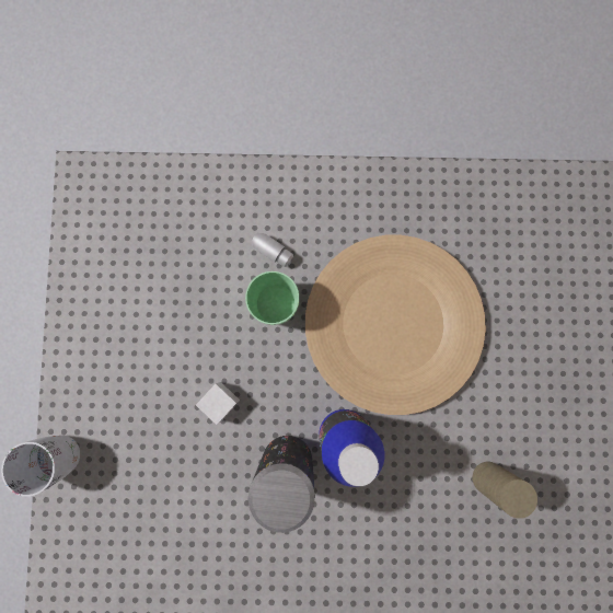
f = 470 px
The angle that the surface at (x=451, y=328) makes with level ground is 23°.
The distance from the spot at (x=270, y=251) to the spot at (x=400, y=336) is 167mm.
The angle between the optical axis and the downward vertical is 5°.
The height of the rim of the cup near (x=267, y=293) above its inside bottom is 58mm.
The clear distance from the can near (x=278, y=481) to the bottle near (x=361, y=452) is 12mm.
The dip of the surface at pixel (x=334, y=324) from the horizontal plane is 21°.
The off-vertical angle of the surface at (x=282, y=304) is 90°.
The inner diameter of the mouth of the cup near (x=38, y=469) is 47mm.
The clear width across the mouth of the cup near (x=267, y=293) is 49mm.
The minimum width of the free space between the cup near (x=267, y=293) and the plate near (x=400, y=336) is 11mm.
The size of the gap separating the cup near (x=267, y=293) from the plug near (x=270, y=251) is 18mm.
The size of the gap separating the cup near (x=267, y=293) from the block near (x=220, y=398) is 79mm.
